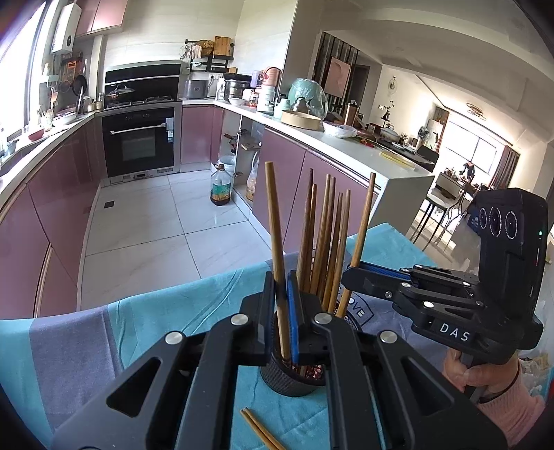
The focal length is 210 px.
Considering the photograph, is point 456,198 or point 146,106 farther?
point 456,198

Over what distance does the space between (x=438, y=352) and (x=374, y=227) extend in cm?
36.2

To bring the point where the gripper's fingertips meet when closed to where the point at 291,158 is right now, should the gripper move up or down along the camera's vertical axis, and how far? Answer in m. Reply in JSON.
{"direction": "up", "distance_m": 0.365}

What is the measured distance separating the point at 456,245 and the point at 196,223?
131.01 inches

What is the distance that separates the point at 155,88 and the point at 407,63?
4.200 metres

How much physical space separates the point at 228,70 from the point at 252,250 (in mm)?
2185

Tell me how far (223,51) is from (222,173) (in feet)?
5.446

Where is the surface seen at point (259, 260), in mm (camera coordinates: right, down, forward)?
(-124, 234, 1347)

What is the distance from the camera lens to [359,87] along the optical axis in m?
3.221

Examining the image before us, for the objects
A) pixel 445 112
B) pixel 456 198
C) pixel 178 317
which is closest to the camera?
pixel 178 317

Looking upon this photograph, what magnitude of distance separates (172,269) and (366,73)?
436.7 centimetres

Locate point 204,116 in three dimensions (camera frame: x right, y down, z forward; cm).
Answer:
(-74.8, -107.7, 184.4)

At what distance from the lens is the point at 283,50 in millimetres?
1266

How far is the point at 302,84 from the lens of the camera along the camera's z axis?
1328mm

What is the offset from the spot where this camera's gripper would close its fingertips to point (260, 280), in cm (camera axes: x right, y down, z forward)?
(-2.9, 5.5, 19.8)

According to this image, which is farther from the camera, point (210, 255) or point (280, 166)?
point (210, 255)

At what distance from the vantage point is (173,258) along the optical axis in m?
1.201

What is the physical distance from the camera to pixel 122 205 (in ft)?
4.845

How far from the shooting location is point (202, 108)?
5.858ft

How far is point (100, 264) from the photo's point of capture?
0.993 metres

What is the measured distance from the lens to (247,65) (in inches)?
68.65

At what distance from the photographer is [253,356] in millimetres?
66

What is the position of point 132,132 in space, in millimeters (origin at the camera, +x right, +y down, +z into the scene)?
(-1377, -860, 1518)

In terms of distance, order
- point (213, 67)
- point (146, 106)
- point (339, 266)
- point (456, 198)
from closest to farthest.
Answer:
1. point (339, 266)
2. point (146, 106)
3. point (213, 67)
4. point (456, 198)

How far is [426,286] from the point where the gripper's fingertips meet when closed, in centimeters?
14.8

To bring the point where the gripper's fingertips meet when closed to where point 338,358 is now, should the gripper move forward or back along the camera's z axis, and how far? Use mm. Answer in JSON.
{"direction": "back", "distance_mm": 73}

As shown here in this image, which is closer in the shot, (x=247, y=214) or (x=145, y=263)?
(x=145, y=263)
